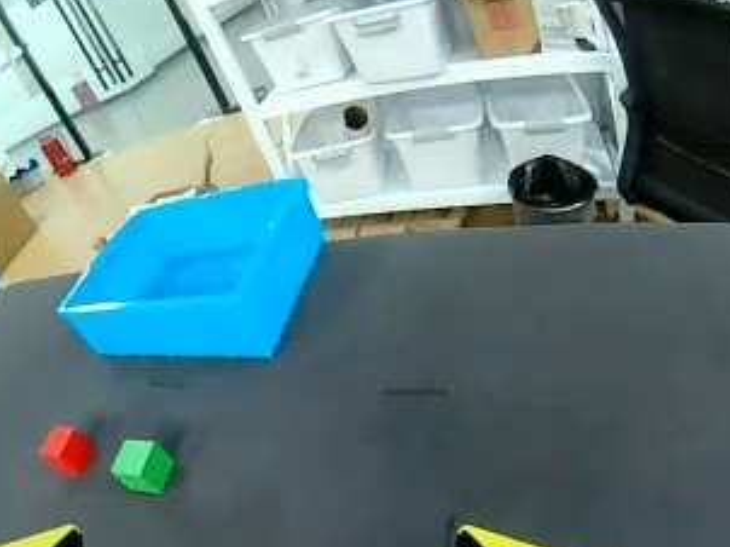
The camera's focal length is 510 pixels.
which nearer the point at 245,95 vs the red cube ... the red cube
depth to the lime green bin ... not in frame
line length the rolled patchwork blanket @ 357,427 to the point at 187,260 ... no rolled patchwork blanket in this image
